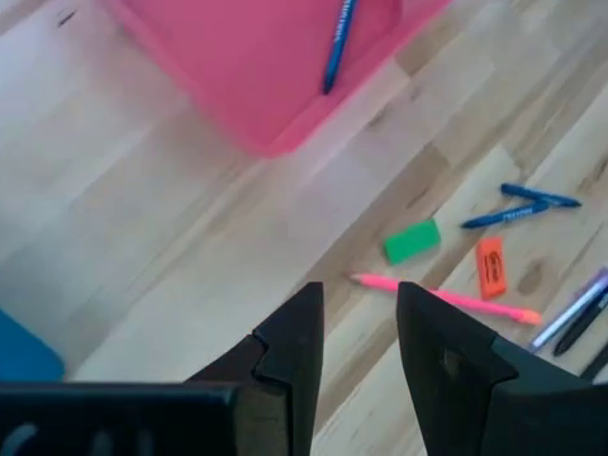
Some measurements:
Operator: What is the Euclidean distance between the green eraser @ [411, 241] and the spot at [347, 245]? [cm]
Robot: Just about 5.1 cm.
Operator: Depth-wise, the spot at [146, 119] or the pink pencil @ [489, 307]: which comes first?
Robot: Pretty sure it's the spot at [146, 119].
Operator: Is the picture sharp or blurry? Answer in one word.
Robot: Blurry
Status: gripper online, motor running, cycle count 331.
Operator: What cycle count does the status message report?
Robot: The status message reports a cycle count of 331.
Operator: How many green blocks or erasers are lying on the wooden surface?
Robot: There is one green block on the wooden surface.
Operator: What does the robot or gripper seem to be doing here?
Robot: It seems to be sorting or tidying up small stationery items on a wooden surface.
